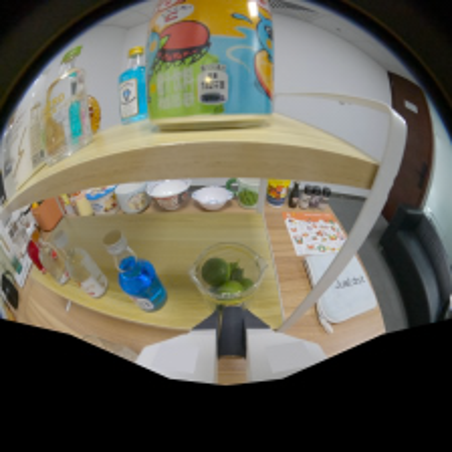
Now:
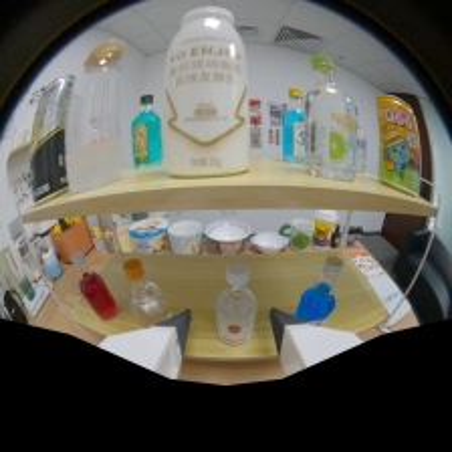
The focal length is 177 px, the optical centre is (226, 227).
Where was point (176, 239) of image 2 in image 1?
[120, 197]
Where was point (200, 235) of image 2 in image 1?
[142, 191]
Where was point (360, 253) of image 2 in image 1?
[324, 218]
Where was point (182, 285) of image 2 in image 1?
[86, 243]
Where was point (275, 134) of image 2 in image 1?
hidden
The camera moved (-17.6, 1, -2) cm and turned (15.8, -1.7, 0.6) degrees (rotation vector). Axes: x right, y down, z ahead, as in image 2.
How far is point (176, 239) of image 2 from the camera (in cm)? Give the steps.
Match in image 1: (120, 197)
Lens distortion: too large to triangulate
Depth ≈ 53.3 cm
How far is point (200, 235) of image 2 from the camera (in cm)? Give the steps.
Match in image 1: (142, 191)
Lens distortion: too large to triangulate
Depth ≈ 56.5 cm
